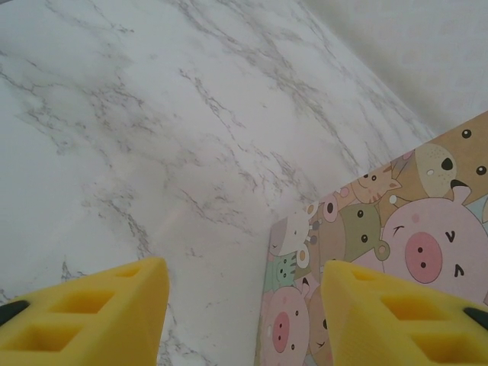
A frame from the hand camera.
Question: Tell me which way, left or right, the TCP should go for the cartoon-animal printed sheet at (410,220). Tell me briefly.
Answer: Right, as far as I can tell.

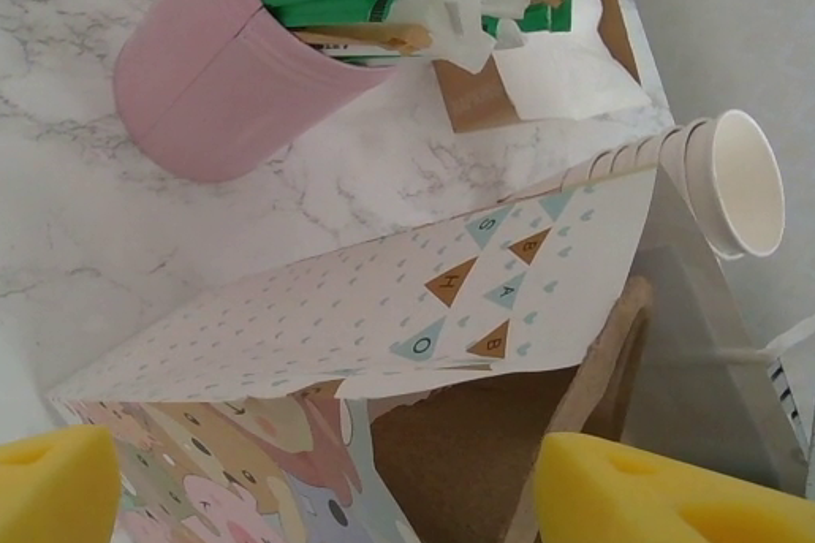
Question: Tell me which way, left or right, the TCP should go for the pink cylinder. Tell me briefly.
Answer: Left, as far as I can tell.

